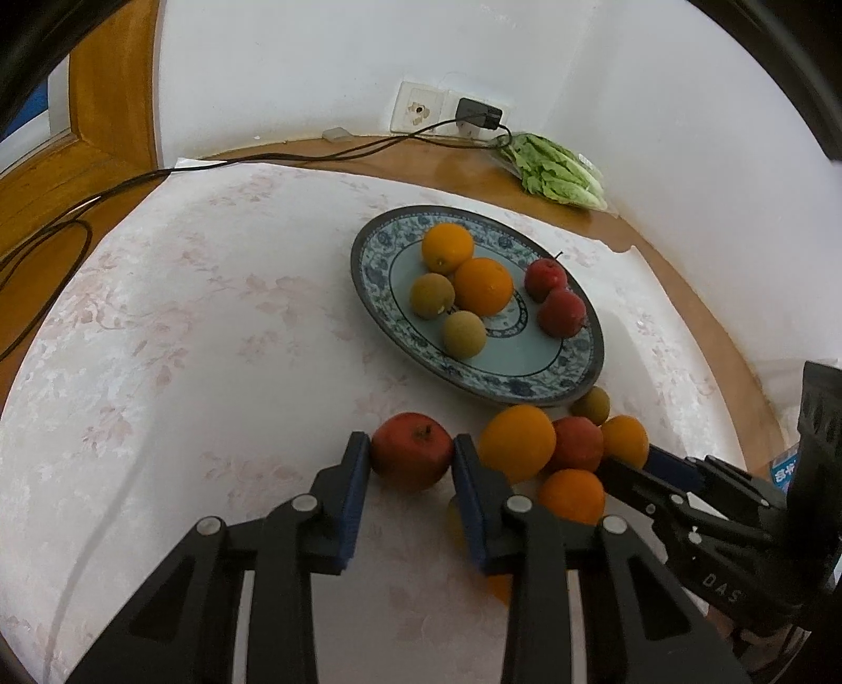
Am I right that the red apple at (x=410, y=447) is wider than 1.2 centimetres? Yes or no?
yes
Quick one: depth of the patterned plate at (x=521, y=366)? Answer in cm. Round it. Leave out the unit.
18
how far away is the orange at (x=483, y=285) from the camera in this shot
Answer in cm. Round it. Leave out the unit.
17
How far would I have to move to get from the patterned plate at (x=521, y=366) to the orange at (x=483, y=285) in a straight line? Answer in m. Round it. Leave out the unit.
0.05
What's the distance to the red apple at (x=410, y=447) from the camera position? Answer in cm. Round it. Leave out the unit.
11
